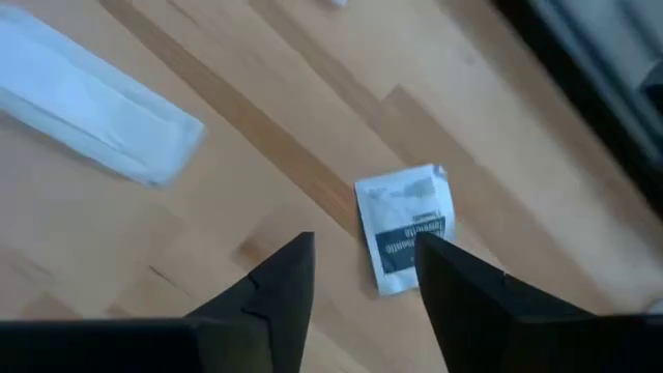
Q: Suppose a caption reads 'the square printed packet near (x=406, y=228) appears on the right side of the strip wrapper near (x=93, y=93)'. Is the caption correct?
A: yes
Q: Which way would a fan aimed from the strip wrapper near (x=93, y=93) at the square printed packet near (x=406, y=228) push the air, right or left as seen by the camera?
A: right
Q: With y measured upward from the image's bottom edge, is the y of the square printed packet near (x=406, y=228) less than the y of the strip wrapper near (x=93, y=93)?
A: yes
